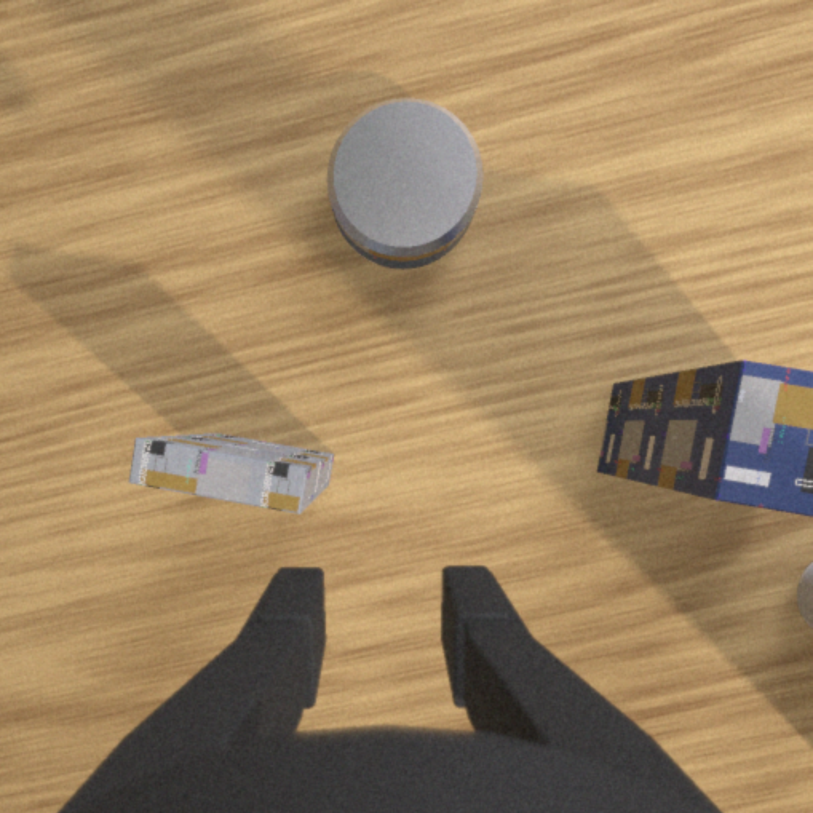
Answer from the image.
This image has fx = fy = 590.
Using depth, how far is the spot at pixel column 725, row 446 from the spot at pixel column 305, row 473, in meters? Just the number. 0.163
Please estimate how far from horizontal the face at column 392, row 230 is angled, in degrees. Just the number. 0
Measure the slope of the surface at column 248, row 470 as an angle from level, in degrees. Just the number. 0
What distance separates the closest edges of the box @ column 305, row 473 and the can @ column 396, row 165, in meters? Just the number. 0.116
